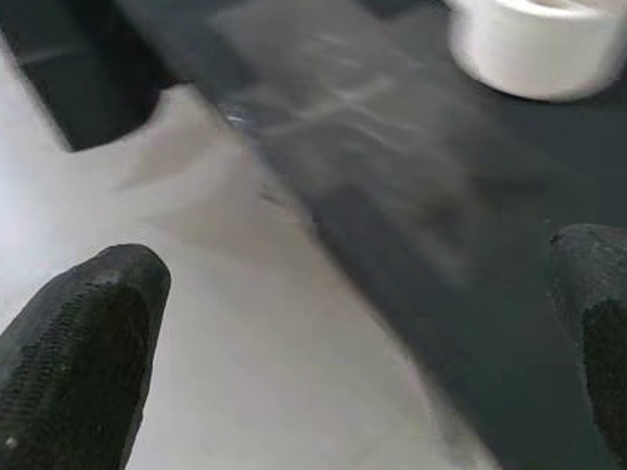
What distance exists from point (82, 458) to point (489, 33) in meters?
0.208

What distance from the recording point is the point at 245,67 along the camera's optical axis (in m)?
0.303

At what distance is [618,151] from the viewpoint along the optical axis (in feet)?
0.798

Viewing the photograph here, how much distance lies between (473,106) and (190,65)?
14.4 centimetres

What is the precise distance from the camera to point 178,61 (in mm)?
316

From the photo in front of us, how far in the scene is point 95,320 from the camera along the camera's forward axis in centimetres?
7.7

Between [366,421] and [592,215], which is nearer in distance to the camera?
[592,215]

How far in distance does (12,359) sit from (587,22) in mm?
209

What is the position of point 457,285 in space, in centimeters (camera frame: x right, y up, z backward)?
(5.2, -1.8, -21.7)

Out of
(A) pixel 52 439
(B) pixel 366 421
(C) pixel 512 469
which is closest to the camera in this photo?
(A) pixel 52 439

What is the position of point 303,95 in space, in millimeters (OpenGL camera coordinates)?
(-4, 67, -285)

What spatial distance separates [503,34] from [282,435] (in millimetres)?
719

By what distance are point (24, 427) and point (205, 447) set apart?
829 millimetres

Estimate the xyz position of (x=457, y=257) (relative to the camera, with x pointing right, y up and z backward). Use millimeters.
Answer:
(54, -8, -224)

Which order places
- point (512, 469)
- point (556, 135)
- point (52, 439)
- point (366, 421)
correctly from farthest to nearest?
point (366, 421) → point (556, 135) → point (512, 469) → point (52, 439)

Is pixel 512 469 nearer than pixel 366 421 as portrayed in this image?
Yes

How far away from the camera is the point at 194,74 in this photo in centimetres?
30.5

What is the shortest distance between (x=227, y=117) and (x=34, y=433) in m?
0.233

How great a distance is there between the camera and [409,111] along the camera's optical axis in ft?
0.887

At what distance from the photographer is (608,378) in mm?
84

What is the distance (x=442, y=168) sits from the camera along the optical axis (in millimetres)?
249

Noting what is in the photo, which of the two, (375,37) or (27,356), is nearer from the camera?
(27,356)

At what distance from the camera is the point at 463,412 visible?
0.193 meters
